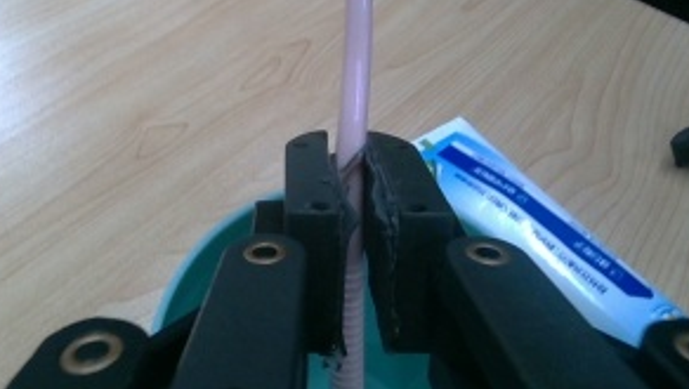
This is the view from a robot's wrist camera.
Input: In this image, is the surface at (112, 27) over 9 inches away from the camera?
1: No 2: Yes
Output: 2
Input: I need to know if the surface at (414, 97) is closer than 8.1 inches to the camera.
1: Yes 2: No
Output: 2
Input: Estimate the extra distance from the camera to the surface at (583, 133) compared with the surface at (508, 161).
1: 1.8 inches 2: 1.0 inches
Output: 1
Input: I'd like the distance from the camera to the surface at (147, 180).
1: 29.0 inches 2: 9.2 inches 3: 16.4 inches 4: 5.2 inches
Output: 2
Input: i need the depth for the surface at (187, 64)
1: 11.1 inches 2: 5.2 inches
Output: 1
